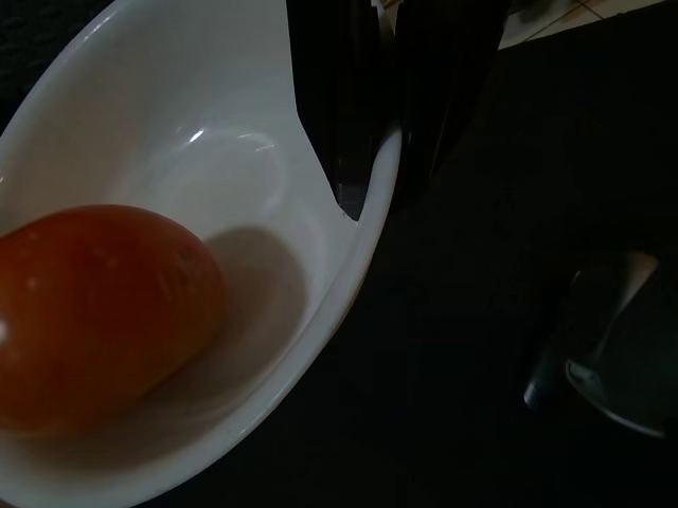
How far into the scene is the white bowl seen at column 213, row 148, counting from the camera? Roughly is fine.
around 16 centimeters

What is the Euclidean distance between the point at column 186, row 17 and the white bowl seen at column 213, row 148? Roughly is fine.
around 4 centimeters

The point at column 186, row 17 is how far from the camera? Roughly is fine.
around 14 centimeters

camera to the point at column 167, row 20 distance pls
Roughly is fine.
around 15 centimeters

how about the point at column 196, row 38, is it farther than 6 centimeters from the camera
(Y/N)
Y

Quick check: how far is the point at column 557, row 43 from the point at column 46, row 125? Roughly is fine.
around 64 centimeters

